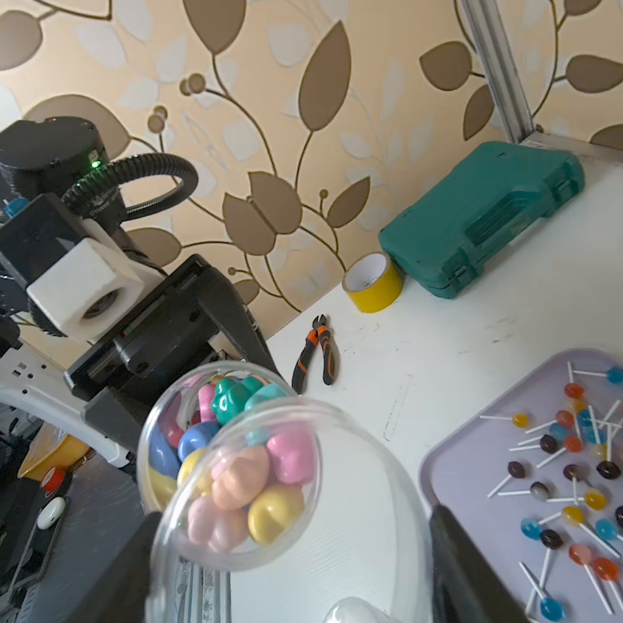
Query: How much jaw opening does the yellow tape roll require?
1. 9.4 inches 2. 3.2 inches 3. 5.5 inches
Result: 2
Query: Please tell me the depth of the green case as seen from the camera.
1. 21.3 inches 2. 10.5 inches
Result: 1
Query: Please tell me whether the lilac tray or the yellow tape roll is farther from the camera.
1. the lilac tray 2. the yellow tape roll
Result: 2
